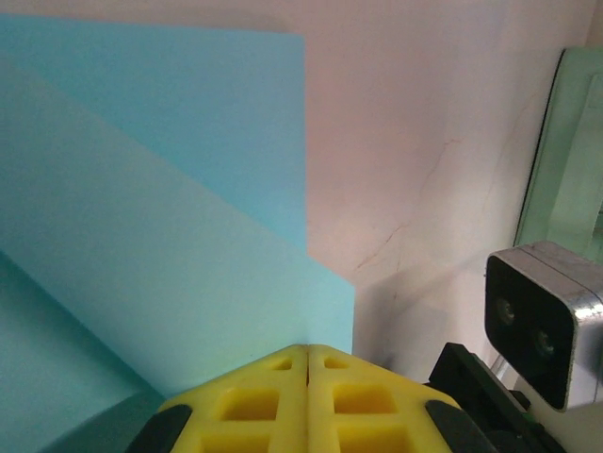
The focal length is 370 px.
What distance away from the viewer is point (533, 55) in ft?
0.905

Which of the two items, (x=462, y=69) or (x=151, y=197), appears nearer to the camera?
(x=151, y=197)

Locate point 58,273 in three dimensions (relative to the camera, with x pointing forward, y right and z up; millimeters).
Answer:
(55, -37, -7)

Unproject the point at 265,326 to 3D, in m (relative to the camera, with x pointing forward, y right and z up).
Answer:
(0.088, -0.009, -0.024)

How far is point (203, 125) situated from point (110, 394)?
0.055 meters

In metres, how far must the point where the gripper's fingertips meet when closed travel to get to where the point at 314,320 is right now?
0.013

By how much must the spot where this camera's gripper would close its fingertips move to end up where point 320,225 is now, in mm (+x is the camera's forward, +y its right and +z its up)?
(24, 4, 35)

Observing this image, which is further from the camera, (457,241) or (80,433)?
(457,241)

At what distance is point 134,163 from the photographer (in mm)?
62

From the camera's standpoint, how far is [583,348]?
10.8 cm

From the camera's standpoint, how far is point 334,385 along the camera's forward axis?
0.071 meters

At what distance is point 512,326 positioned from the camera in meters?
0.138

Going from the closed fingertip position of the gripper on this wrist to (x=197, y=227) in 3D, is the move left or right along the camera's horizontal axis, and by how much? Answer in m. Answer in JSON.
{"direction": "left", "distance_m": 0.022}

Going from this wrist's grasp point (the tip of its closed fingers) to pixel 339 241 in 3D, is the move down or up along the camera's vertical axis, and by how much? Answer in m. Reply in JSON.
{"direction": "up", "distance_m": 0.030}

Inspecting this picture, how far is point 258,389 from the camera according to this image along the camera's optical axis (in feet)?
0.234

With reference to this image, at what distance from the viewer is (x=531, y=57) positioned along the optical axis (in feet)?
0.893

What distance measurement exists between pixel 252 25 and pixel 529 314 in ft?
0.410

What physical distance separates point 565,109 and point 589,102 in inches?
0.70

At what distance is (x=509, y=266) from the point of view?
0.132 m

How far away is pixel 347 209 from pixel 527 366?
88 millimetres

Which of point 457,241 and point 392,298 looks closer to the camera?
point 392,298

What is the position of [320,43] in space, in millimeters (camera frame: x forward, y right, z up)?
(98, 5, 48)

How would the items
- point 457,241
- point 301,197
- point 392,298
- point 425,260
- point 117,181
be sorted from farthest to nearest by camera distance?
1. point 457,241
2. point 425,260
3. point 392,298
4. point 301,197
5. point 117,181

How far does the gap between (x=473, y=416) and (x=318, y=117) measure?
139 mm

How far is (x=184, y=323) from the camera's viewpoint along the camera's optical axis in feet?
0.234

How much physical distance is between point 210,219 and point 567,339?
0.366 feet

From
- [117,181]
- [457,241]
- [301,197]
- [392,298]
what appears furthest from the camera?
[457,241]
